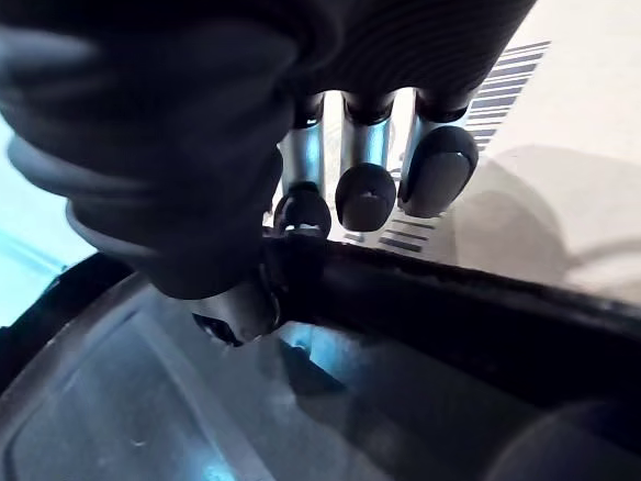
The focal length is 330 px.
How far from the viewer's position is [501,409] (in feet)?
0.197

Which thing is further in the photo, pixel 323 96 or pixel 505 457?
pixel 323 96

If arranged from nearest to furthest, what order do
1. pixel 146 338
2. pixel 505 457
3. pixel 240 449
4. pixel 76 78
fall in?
pixel 76 78 < pixel 505 457 < pixel 240 449 < pixel 146 338

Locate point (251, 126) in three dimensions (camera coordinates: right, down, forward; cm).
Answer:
(-0.9, -1.5, 4.4)

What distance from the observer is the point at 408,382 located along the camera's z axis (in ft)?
0.223

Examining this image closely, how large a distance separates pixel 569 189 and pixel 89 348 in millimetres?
177

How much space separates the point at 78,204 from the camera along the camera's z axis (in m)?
0.046

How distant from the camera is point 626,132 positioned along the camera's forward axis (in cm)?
7.9

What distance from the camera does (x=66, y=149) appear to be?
3.9cm

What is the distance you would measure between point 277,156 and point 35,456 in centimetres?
14.3

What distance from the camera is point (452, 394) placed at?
2.51 inches

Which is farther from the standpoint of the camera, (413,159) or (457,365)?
(413,159)

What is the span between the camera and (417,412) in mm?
67

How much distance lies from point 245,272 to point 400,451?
4.8cm

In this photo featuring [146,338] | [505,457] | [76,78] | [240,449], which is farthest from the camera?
[146,338]

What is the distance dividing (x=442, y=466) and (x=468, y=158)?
69 millimetres

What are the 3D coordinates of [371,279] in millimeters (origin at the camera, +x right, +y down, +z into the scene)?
(10, 7, 62)

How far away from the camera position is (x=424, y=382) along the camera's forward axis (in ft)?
0.219

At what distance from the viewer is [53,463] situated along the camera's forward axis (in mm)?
106

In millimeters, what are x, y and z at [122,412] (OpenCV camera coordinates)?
(-67, 58, 108)

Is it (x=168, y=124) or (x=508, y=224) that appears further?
(x=508, y=224)

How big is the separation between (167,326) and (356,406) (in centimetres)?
8.4
